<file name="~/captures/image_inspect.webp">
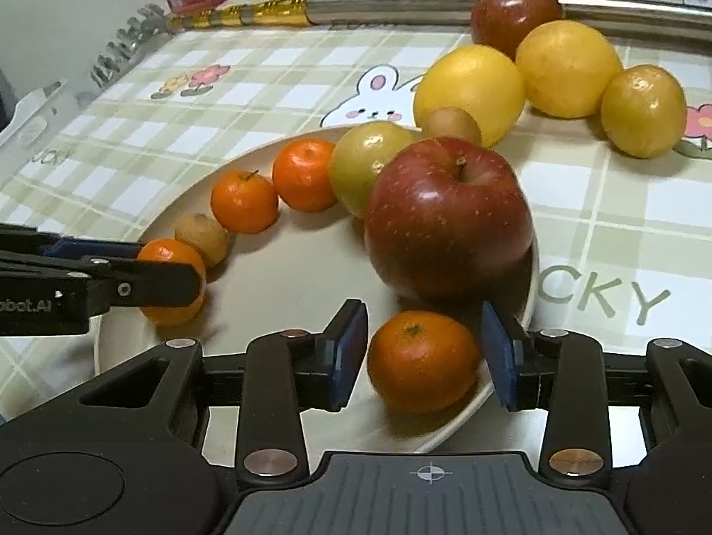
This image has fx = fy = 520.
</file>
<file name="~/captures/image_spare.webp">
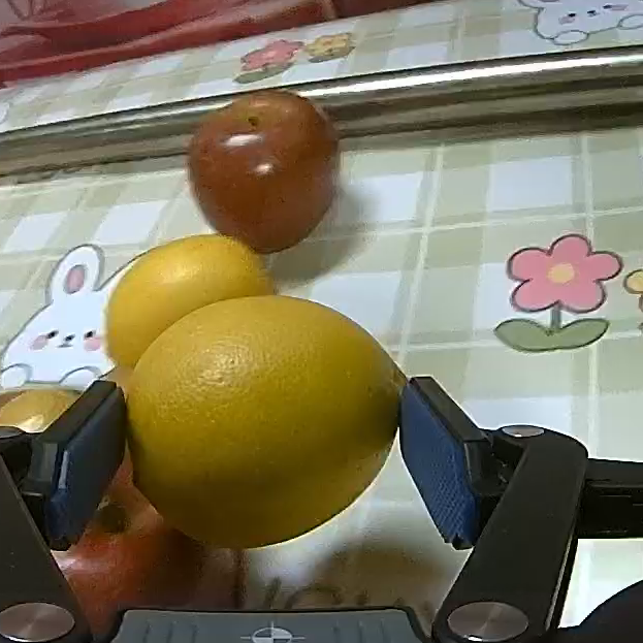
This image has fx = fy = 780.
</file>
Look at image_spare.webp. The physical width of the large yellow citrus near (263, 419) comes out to 4.8 cm.
